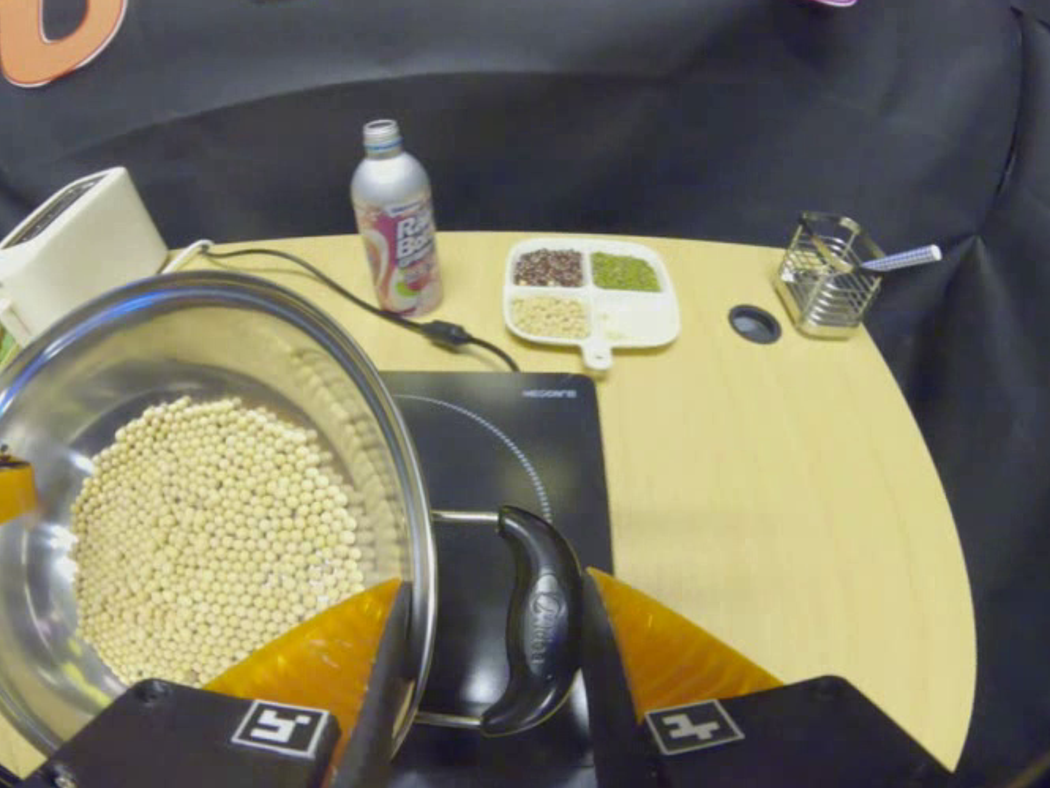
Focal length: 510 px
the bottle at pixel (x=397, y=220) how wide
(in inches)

Something like 2.4 inches.

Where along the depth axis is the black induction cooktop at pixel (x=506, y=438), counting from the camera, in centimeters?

It's 31.2 centimeters away.

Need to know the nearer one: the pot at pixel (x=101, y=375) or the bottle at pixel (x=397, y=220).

I'd say the pot.

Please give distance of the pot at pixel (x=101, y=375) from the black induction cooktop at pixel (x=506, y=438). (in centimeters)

I get 23.8 centimeters.

